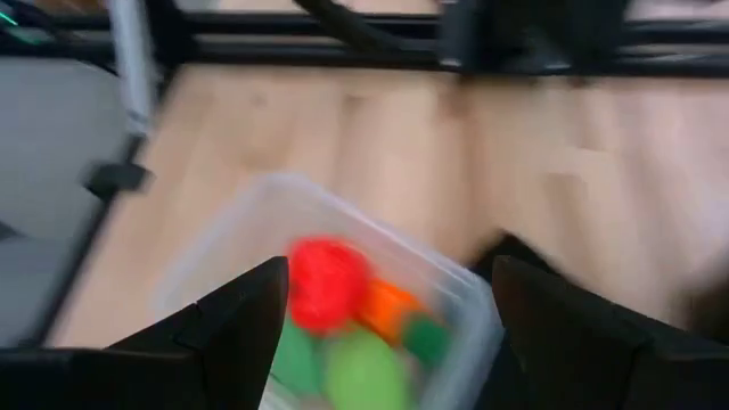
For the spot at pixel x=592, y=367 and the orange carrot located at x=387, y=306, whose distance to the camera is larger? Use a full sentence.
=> Of the spot at pixel x=592, y=367 and the orange carrot located at x=387, y=306, the one with the larger depth is the orange carrot located at x=387, y=306.
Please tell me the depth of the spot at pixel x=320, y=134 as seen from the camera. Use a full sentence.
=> The range from the camera to the spot at pixel x=320, y=134 is 36.9 centimeters.
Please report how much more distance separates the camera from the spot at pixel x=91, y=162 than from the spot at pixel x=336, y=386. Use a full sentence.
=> The depth gap between the spot at pixel x=336, y=386 and the farther spot at pixel x=91, y=162 is 14.8 centimeters.
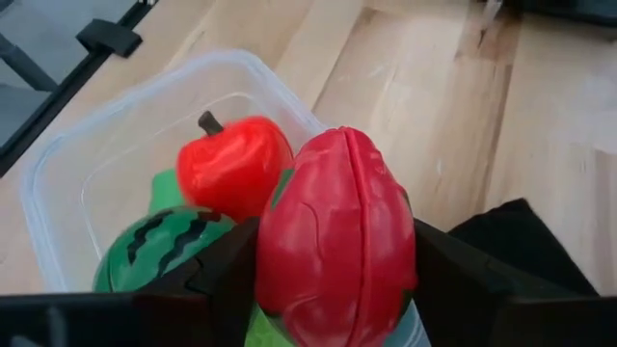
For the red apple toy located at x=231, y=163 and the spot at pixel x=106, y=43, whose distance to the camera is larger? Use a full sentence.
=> Of the red apple toy located at x=231, y=163 and the spot at pixel x=106, y=43, the one with the larger depth is the spot at pixel x=106, y=43.
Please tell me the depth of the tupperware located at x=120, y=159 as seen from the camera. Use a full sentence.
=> The range from the camera to the tupperware located at x=120, y=159 is 23.7 centimeters.
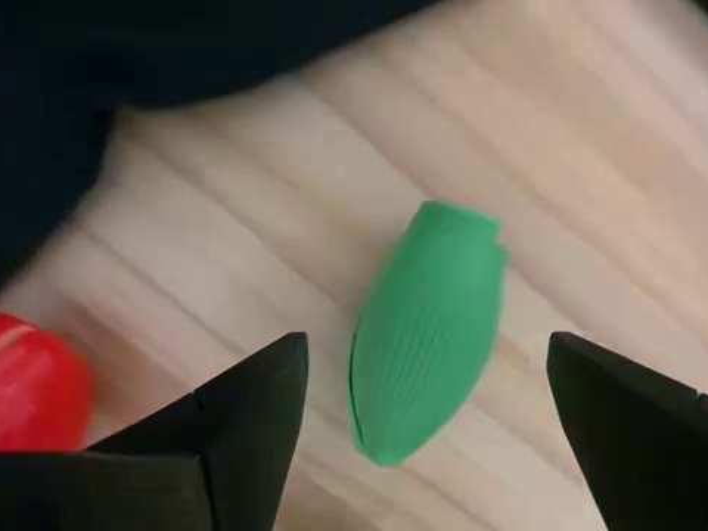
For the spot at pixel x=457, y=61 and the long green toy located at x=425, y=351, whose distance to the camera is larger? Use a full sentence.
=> Of the spot at pixel x=457, y=61 and the long green toy located at x=425, y=351, the one with the larger depth is the spot at pixel x=457, y=61.
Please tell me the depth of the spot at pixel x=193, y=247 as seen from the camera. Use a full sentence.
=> The range from the camera to the spot at pixel x=193, y=247 is 18.4 centimeters.
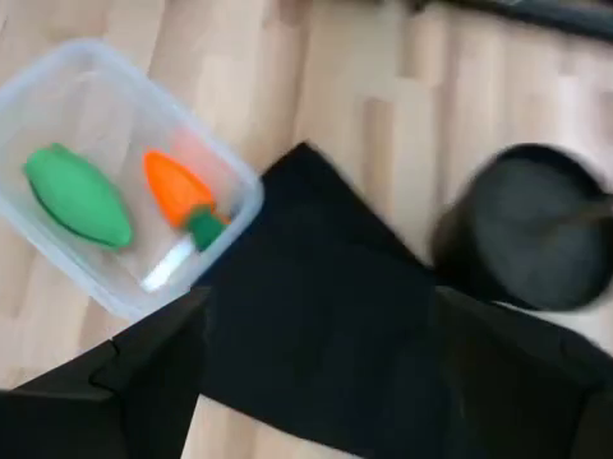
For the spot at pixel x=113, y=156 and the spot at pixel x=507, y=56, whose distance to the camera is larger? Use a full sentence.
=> Of the spot at pixel x=113, y=156 and the spot at pixel x=507, y=56, the one with the larger depth is the spot at pixel x=507, y=56.
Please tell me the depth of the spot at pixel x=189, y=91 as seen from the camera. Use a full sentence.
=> The range from the camera to the spot at pixel x=189, y=91 is 36.8 centimeters.
